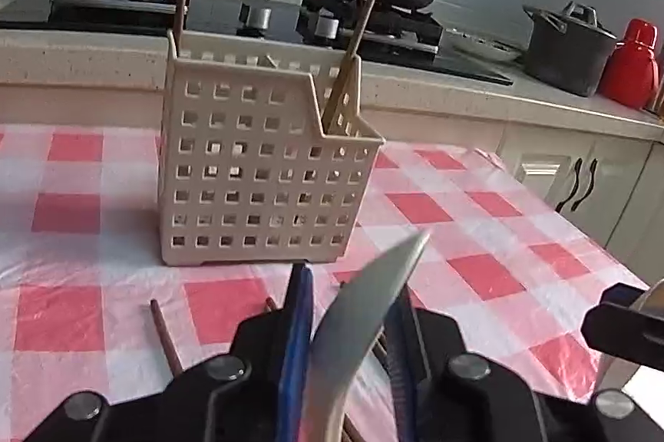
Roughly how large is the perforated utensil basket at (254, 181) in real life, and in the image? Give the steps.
True size ≈ 16.1 cm
Opposite edges: (261, 260), (279, 43)
Size in pixels = √((279 − 261)² + (260 − 43)²) = 218 px
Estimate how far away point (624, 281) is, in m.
0.444
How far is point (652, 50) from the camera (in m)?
1.056
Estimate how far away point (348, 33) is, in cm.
77.4
